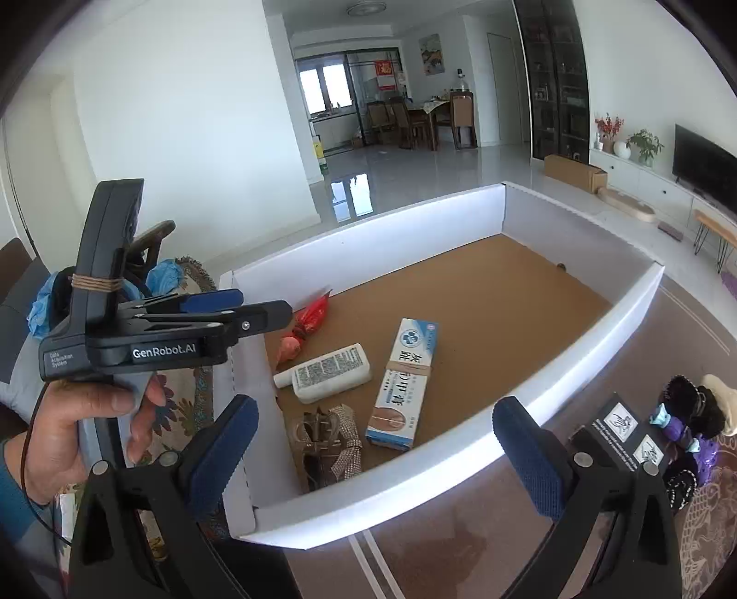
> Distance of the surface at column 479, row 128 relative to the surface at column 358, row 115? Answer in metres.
Looks like 2.28 meters.
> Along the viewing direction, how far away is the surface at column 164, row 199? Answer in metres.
Depth: 1.27 meters.
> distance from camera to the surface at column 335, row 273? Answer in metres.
Estimated at 0.37 meters.
